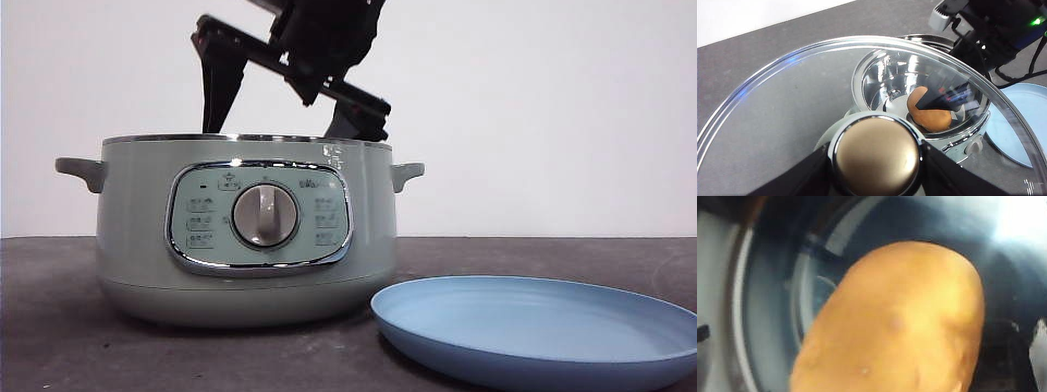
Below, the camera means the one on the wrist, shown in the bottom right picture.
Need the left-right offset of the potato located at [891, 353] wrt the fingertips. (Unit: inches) right 0.2
